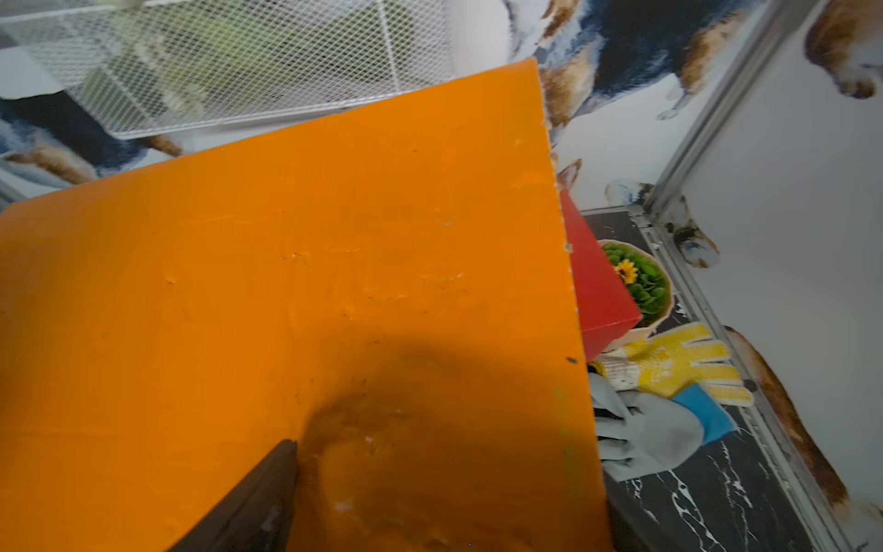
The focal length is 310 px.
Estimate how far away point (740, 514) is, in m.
0.380
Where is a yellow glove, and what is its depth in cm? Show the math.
Pixel: (682, 357)
Opposite edges: (671, 397), (678, 327)
Size in pixels = √((678 − 671)² + (397 − 327)²) = 70 px
True size ≈ 10.5 cm
Depth = focal length × true size ÷ size in pixels = 310 × 10.5 ÷ 70 = 46.5 cm
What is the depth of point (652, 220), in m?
0.652
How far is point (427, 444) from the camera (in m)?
0.081
